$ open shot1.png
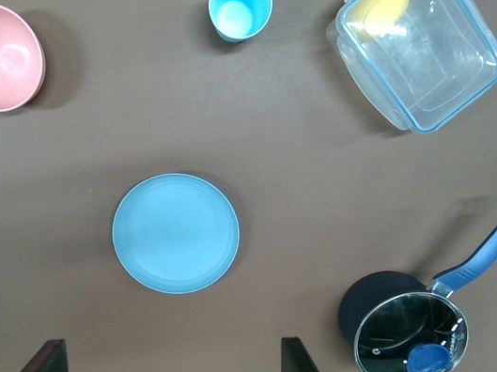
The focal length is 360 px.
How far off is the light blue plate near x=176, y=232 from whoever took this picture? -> The depth of the light blue plate near x=176, y=232 is 59.2 cm.
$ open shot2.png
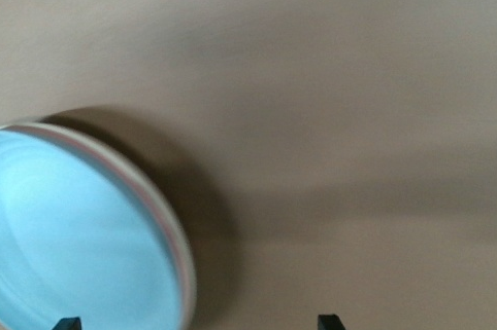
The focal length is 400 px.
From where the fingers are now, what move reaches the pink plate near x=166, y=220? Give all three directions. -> To bring the fingertips to the pink plate near x=166, y=220, the gripper must move 2.5 cm to the left, 2.6 cm up and 7.3 cm forward.
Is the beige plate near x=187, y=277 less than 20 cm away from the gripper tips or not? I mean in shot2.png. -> Yes
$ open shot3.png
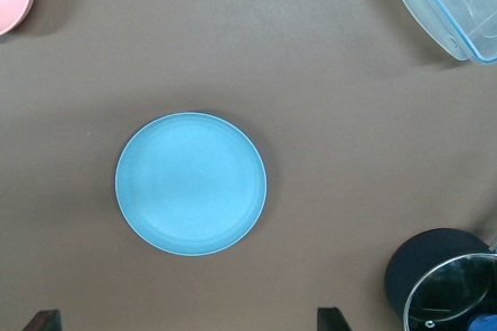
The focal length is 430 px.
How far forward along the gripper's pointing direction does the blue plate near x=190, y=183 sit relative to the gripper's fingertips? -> Moving straight along its axis, the tool tip reaches the level of the blue plate near x=190, y=183 after 42.9 cm.
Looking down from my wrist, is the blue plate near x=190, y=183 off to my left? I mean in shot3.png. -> Yes
